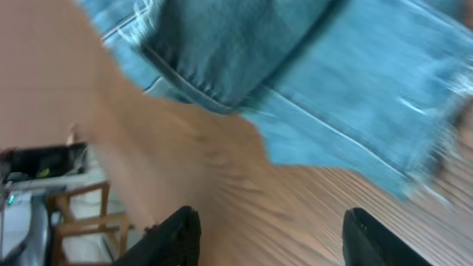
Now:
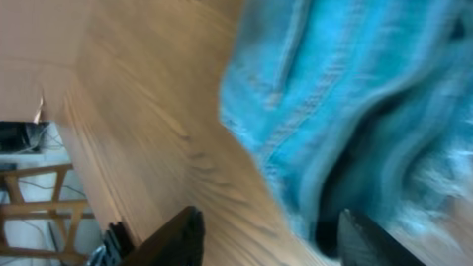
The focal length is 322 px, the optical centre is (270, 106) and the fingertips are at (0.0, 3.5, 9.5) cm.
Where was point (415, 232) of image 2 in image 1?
[409, 194]
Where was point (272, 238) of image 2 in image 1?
[288, 221]
